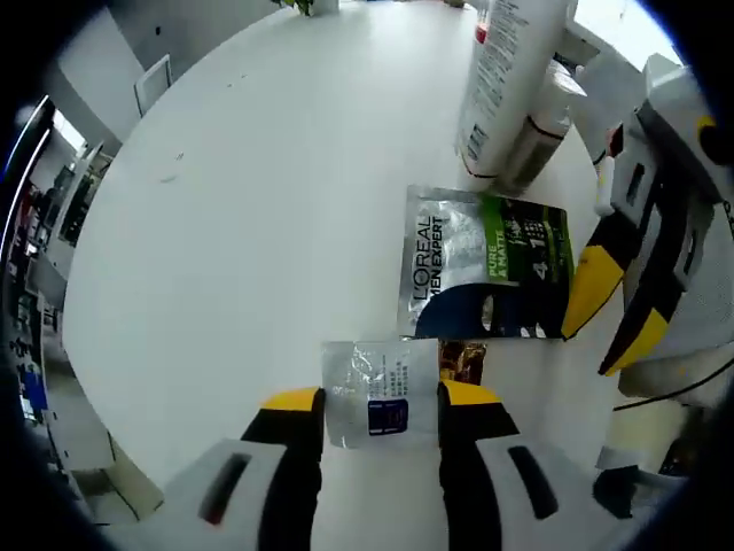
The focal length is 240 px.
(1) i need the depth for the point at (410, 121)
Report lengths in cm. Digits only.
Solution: 21.8
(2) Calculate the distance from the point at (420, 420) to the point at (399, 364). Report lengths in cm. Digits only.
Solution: 3.5
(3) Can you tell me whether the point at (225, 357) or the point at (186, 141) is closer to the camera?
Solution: point at (225, 357)
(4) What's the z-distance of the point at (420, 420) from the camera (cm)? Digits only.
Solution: 11.3
